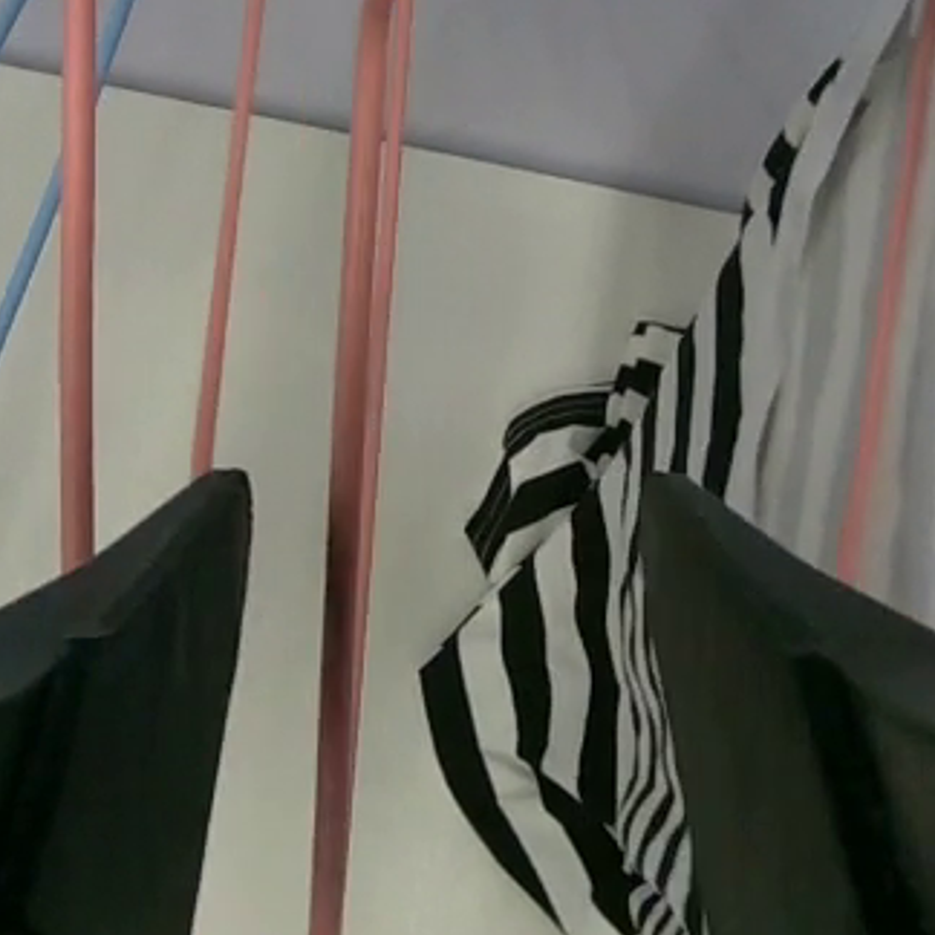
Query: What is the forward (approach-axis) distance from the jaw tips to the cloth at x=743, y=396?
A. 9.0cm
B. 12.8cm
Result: B
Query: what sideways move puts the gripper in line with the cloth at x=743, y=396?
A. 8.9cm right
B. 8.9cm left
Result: A
